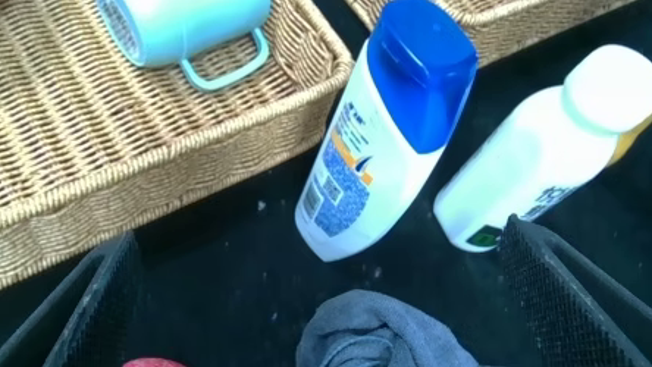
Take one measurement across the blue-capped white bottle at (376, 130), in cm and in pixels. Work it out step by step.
True size ≈ 5.4 cm
Edge pixels: (336, 113), (440, 157)
Size in pixels = sqrt((440 - 336)^2 + (157 - 113)^2) = 113 px
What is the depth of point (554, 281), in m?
0.09
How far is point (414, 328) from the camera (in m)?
0.25
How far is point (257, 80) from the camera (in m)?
0.36
